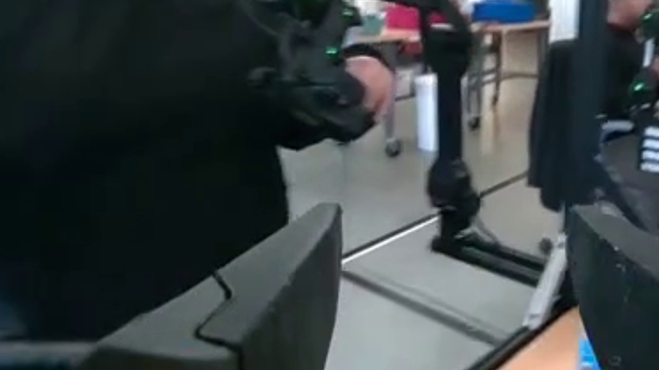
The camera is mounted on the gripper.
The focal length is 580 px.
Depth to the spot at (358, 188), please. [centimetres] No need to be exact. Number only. 400
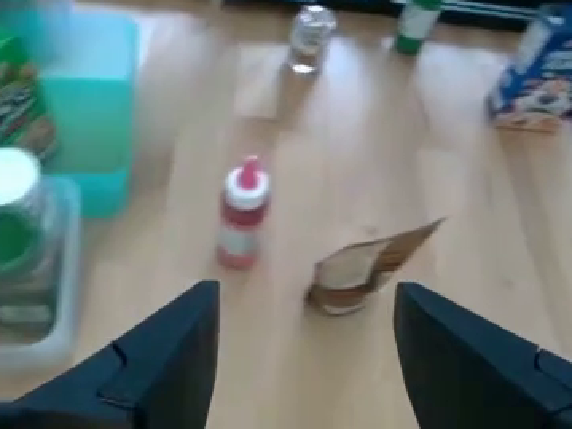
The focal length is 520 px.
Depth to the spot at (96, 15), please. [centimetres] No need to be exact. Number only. 50
